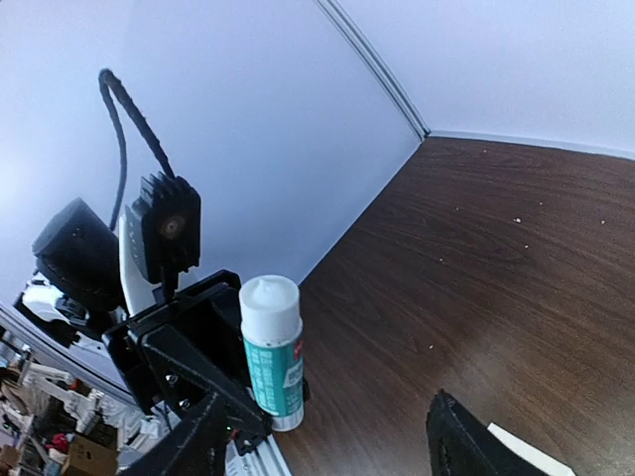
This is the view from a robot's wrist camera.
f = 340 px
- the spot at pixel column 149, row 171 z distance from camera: 23 inches.
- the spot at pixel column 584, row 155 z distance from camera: 17 inches.
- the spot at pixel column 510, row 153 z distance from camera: 22 inches.
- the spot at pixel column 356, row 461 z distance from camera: 15 inches.
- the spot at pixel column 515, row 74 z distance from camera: 19 inches.
